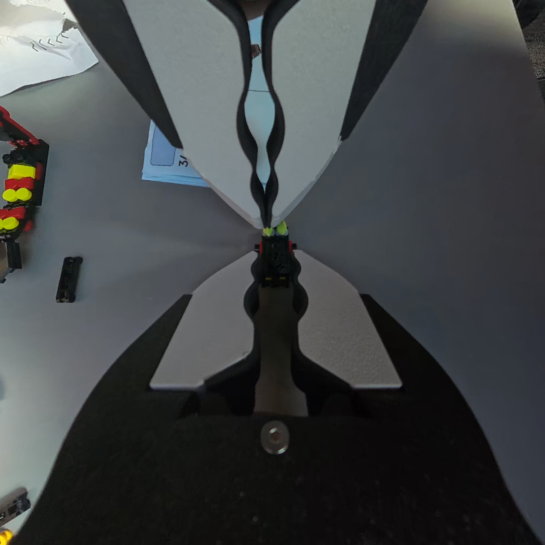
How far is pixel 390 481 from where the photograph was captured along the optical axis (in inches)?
1.70

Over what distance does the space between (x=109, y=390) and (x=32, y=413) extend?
130 millimetres

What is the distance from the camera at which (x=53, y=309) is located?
152mm

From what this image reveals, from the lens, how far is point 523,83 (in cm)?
17.7

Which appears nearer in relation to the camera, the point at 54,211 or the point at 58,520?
the point at 58,520

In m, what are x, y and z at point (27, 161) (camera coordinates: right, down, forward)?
(-0.161, -0.073, 0.162)

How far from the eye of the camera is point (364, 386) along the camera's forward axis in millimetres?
62

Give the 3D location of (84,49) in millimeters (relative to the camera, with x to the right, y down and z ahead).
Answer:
(-144, -172, 188)

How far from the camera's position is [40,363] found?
14.5 cm

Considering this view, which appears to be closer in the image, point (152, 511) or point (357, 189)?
point (152, 511)

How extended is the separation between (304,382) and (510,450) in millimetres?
142

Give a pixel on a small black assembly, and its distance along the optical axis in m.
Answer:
(275, 258), 0.141 m

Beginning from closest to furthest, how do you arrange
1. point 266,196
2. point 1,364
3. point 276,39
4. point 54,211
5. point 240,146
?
point 276,39 < point 240,146 < point 266,196 < point 1,364 < point 54,211

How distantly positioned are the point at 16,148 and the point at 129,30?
6.72 inches

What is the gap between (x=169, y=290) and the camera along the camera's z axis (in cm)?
15.2

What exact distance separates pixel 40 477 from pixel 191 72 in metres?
0.20

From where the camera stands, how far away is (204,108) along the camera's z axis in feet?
0.25

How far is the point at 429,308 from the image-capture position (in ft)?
0.47
